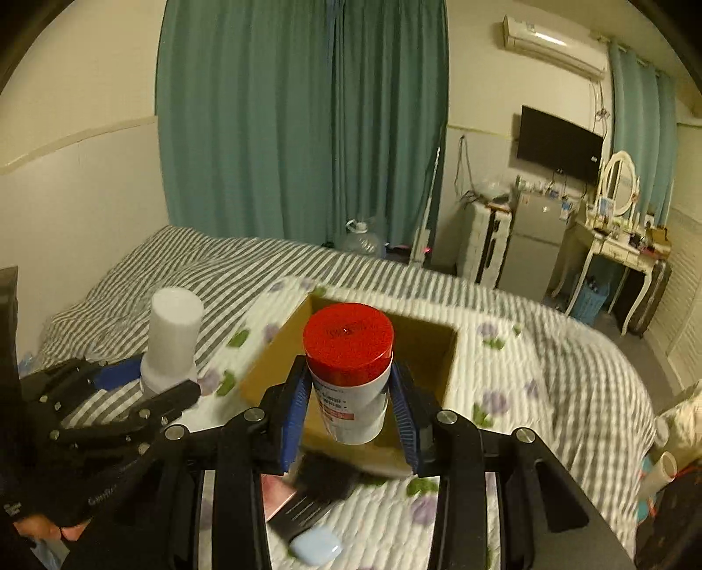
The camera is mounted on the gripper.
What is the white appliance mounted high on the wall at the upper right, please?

An air conditioner

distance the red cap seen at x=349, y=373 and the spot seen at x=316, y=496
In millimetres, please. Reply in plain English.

Somewhere around 289 millimeters.

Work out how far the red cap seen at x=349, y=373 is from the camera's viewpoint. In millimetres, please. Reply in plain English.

Somewhere near 91 millimeters.

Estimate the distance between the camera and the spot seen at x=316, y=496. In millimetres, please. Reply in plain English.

268 millimeters or so.

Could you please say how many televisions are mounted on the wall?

There is one television on the wall.

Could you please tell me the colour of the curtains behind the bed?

The curtains are teal green.

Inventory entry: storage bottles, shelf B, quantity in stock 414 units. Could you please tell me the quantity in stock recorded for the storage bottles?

414 units

